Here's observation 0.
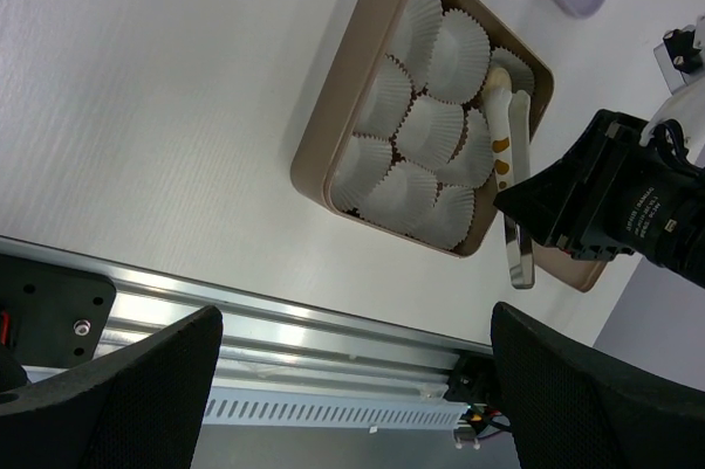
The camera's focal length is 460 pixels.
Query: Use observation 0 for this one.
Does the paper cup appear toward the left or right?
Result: right
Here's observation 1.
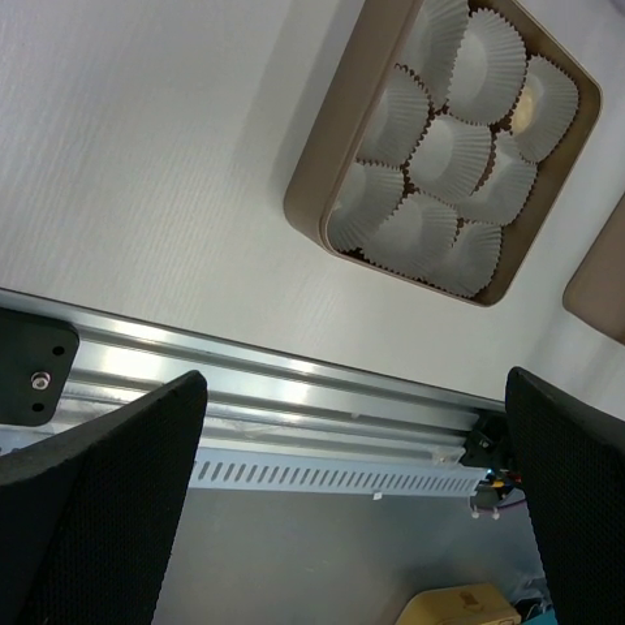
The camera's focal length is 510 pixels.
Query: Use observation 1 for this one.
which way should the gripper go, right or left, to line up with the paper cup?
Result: right
